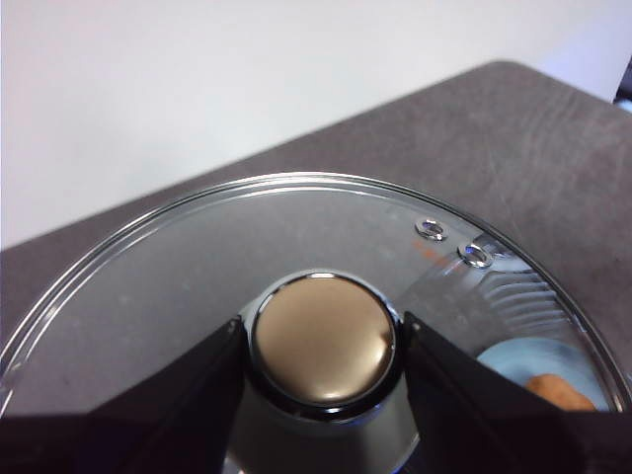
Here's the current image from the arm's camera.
What depth would a depth sensor at the camera report for the surface at [264, 147] in cm? Just the number. Answer: 85.4
What depth would a depth sensor at the camera report for the surface at [40, 123] in cm? Just the number. Answer: 60.7
What depth would a depth sensor at the camera report for the surface at [55, 126] in cm? Just the number. Answer: 62.0
What depth would a depth sensor at the camera report for the surface at [361, 343] in cm? Just the number. Answer: 10.9
What depth would a depth sensor at the camera report for the surface at [65, 302] in cm? Just the number. Answer: 19.3
What depth would a depth sensor at the camera report for the surface at [363, 115] in cm? Just the number. Answer: 95.8
How far does the camera sit from the surface at [7, 304] in cm? Just the number. Answer: 62.1
Between the surface at [7, 304] and the surface at [65, 302], how far is it in cm? Just the number. Answer: 54.2
